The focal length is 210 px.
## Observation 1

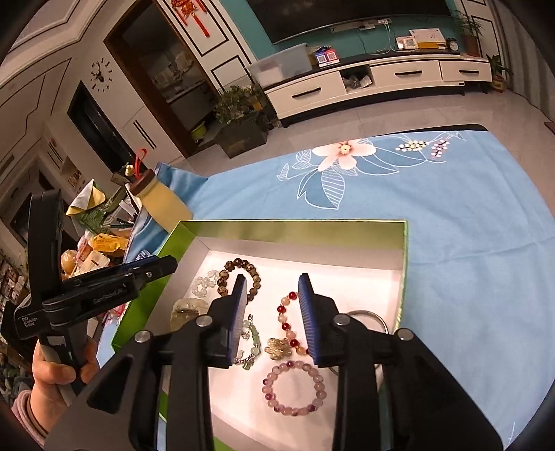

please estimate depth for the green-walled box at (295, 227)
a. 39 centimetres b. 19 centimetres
b
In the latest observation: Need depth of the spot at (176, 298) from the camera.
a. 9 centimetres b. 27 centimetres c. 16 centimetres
b
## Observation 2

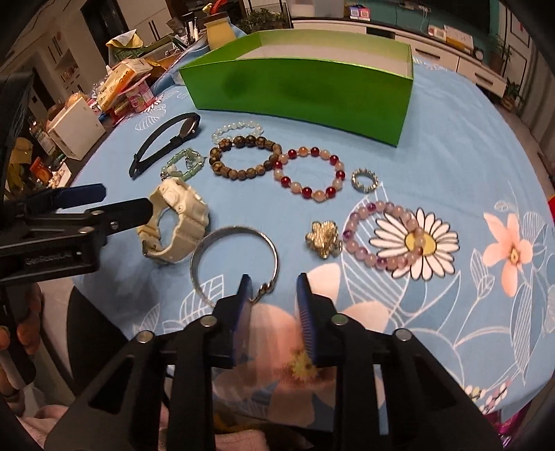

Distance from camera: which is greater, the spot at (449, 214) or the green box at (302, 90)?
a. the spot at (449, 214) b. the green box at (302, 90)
b
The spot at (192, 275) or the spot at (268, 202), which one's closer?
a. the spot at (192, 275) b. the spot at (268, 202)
a
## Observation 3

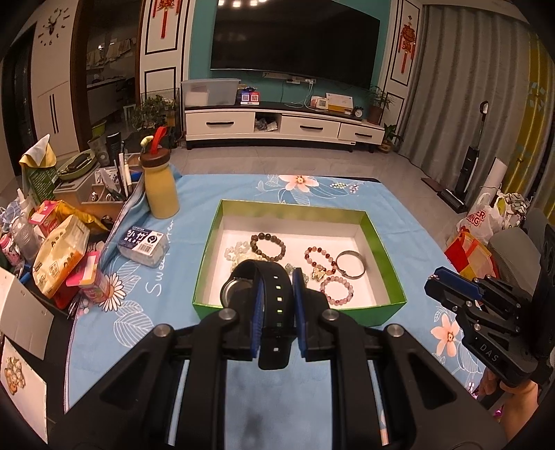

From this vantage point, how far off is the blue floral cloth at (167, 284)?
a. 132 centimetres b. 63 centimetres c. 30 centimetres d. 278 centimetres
c
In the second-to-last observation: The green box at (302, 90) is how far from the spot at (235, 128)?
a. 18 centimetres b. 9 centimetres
b
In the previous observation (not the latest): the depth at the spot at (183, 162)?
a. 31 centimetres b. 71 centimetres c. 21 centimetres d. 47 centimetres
c
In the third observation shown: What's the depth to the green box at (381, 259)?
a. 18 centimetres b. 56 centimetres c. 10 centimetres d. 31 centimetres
d
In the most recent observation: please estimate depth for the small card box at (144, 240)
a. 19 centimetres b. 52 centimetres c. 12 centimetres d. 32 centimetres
d
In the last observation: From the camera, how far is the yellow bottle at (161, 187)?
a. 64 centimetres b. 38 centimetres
b
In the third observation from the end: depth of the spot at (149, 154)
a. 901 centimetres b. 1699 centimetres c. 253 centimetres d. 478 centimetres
c
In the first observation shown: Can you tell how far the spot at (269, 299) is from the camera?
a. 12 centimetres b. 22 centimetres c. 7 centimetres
b
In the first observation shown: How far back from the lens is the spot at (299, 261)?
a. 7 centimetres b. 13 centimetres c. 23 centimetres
c
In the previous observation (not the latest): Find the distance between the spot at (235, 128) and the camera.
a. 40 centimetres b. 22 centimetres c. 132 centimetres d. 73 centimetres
b
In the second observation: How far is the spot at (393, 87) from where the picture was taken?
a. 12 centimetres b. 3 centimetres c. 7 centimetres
a
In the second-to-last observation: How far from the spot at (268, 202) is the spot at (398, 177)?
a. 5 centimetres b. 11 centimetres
b
